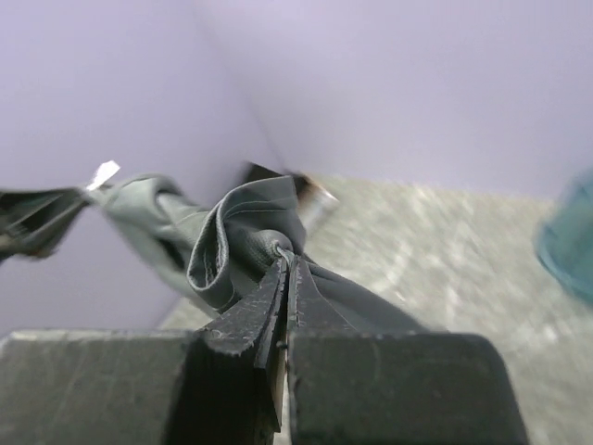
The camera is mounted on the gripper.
Work out how far point (x=473, y=128) is from the camera's viewpoint. Tell me briefly.

Somewhere near 66.2 centimetres.

Work out how far point (x=63, y=137) is from the camera's viewpoint. Tell me briefly.

Somewhere near 71.2 centimetres.

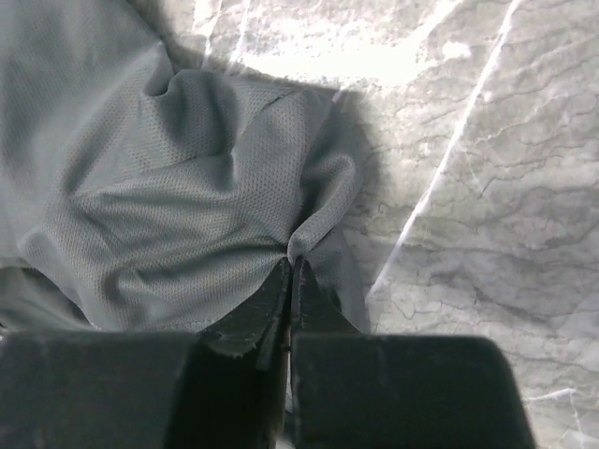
Work out how far point (x=171, y=128) is from the camera's viewpoint. Tell me briefly.

Somewhere near 14.3 centimetres.

Work out how far point (x=465, y=252) is from the camera's viewpoint. Tell me briefly.

Somewhere near 14.1 centimetres.

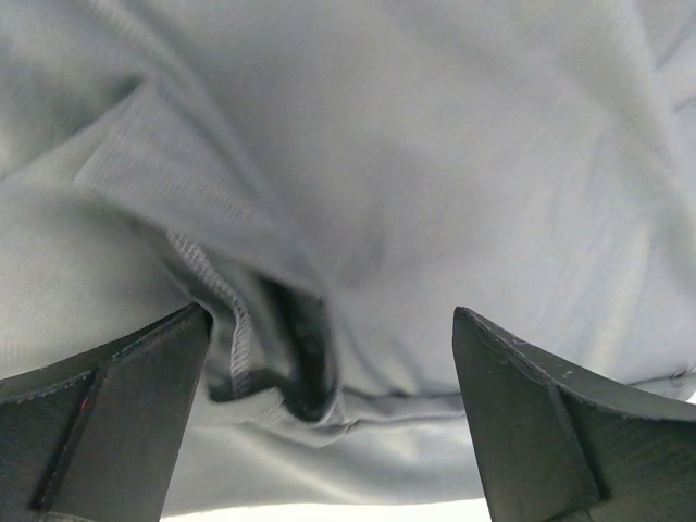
Work out how far point (x=661, y=62) is from the camera's viewpoint. Tell me briefly.

Somewhere near 17.6 centimetres.

Work out how far point (x=331, y=23) is from the camera's viewpoint. Tell me briefly.

Somewhere near 12.1 centimetres.

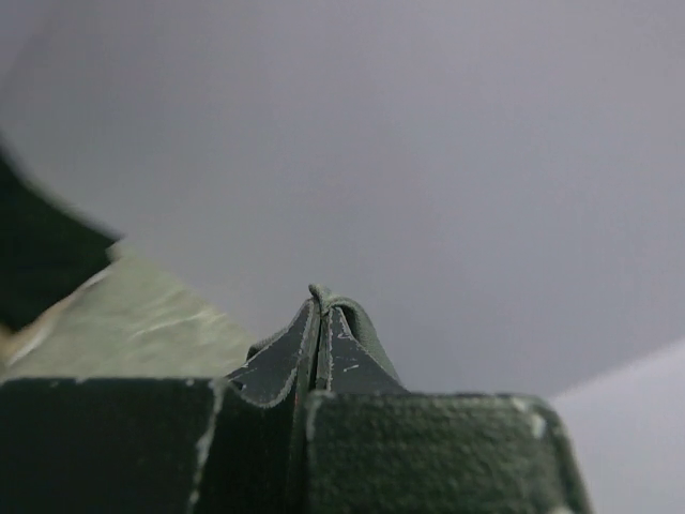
Work out how far point (x=574, y=150) is from the camera's viewpoint. Tell me briefly.

Somewhere near 63.1 centimetres.

Work out how far point (x=107, y=410) is from the camera's viewpoint. Tell me briefly.

Somewhere near 3.2 centimetres.

